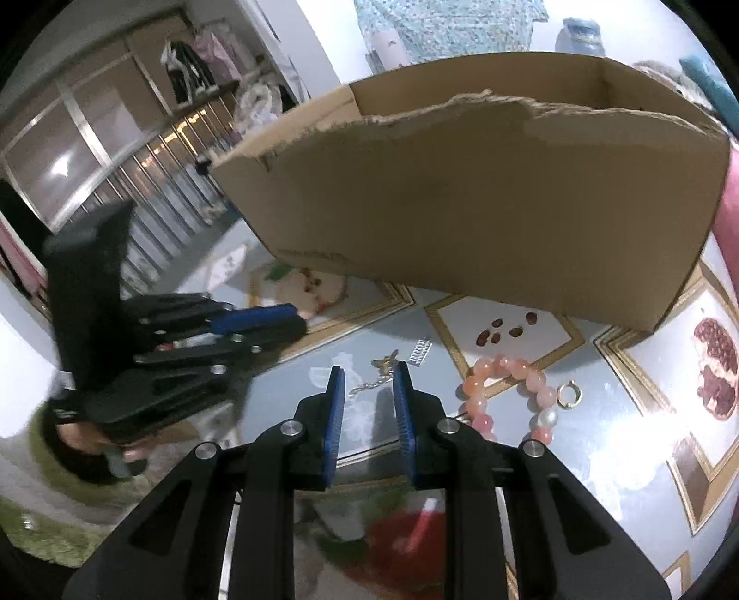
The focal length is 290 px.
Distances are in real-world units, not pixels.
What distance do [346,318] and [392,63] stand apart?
2087mm

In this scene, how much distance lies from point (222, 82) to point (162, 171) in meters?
0.899

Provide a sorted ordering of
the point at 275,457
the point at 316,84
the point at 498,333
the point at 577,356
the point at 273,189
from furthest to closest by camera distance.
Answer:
the point at 316,84 > the point at 273,189 > the point at 498,333 > the point at 577,356 > the point at 275,457

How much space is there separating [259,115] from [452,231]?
6.509 feet

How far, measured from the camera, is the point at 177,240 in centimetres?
201.0

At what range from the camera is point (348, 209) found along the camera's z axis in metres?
0.144

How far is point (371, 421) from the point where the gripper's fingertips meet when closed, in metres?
0.022

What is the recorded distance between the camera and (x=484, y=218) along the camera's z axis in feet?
0.350

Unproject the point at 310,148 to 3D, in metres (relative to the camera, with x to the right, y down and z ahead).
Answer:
(-0.026, -0.073, 0.116)

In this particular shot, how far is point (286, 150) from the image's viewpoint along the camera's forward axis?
124mm

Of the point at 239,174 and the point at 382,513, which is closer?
the point at 382,513

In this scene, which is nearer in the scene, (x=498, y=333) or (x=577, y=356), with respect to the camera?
(x=577, y=356)

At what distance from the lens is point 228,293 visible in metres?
0.266

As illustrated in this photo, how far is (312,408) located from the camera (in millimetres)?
91

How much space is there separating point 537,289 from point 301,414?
0.120 meters

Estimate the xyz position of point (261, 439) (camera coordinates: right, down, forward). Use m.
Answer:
(-0.030, 0.039, 0.071)

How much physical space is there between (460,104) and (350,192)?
0.240 ft

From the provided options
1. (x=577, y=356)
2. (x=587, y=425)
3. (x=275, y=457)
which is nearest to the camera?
(x=275, y=457)

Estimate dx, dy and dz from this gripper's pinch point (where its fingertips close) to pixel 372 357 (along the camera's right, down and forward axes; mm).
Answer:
(2, -7, 29)

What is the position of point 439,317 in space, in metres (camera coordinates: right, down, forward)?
(0.041, 0.007, 0.157)

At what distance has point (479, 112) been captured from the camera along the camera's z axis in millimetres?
70

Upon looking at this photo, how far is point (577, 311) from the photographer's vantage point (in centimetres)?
11.7

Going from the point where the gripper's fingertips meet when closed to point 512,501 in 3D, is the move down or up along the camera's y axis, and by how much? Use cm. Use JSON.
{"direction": "down", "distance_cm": 1.8}

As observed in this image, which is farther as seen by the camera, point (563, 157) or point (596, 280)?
point (596, 280)

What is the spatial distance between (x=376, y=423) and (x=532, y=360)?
0.084 m

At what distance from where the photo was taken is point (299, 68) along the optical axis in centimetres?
133.3

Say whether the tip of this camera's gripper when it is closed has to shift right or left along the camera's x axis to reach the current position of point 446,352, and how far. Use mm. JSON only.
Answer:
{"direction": "right", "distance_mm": 41}
